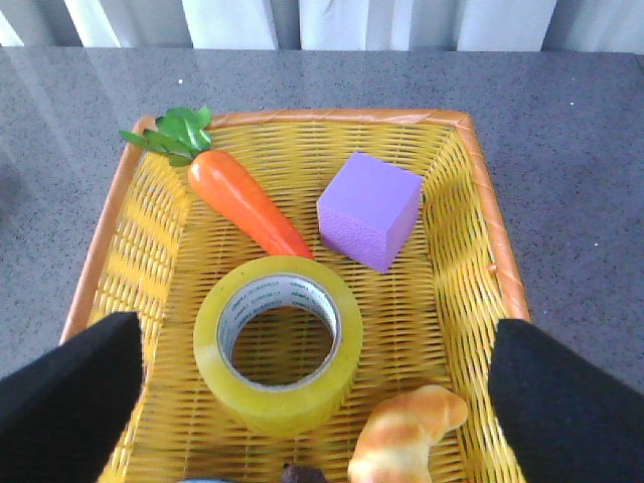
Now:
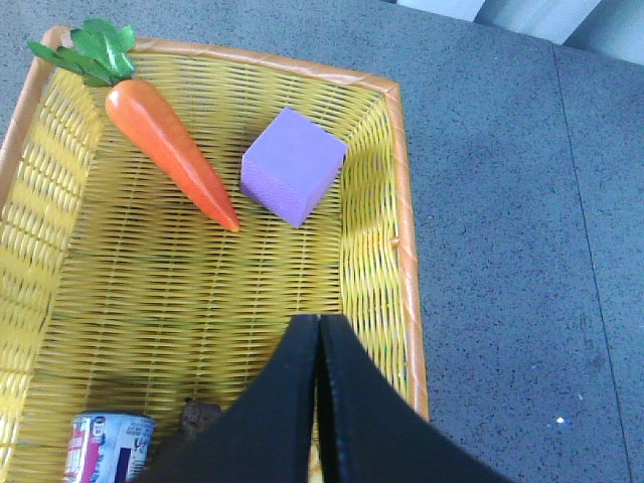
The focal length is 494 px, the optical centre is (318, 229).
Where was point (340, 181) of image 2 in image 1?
[424, 221]
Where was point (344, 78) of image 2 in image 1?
[410, 118]
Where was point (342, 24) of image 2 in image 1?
[404, 78]
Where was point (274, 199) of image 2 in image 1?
[354, 244]
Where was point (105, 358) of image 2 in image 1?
[201, 427]
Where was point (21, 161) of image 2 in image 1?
[116, 234]
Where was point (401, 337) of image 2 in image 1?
hidden
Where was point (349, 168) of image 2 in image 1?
[431, 206]
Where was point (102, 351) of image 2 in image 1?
[197, 420]
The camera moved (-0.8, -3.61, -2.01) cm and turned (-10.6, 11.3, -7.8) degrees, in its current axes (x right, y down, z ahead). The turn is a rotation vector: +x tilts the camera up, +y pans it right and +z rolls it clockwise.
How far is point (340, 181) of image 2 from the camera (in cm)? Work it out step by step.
Match in image 1: (424, 221)
Lens distortion: small
With the camera's turn undone = (424, 221) rotated by (10.6, -11.3, 7.8) degrees = (332, 137)
Parallax in y = 137 - 181 = -44 px
Pixels from centre = 137 - 229 = -92 px
Depth = (focal length * move down - pixels from centre * move ahead) / parallax = (494 * (-3.61) - (-92) * (-2.01)) / (-44) = (-1783.34 - 184.92) / (-44) = -1968.26 / (-44) = 44.7 cm
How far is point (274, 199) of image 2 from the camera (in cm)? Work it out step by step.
Match in image 1: (354, 244)
Lens distortion: small
With the camera's turn undone = (354, 244) rotated by (10.6, -11.3, 7.8) degrees = (260, 150)
Parallax in y = 150 - 199 = -49 px
Pixels from centre = 150 - 229 = -79 px
Depth = (focal length * move down - pixels from centre * move ahead) / parallax = (494 * (-3.61) - (-79) * (-2.01)) / (-49) = (-1783.34 - 158.79) / (-49) = -1942.13 / (-49) = 39.6 cm
